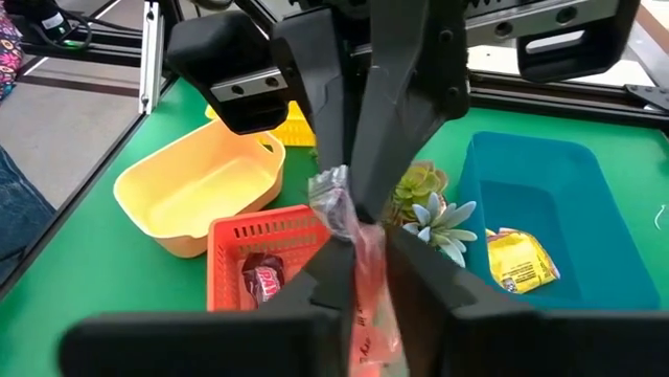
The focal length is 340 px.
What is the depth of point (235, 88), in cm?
16.4
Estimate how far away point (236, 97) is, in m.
0.17
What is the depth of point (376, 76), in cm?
11.0
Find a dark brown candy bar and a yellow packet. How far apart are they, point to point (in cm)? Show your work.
Dark brown candy bar: at (263, 265), depth ≈ 30.5 cm
Yellow packet: at (524, 270), depth ≈ 31.2 cm
Offset across the image ≈ 23.9 cm
Depth offset = 31.2 - 30.5 = 0.7 cm
Distance = √(offset across the image² + depth offset²) = √(23.9² + 0.7²) = 23.9 cm
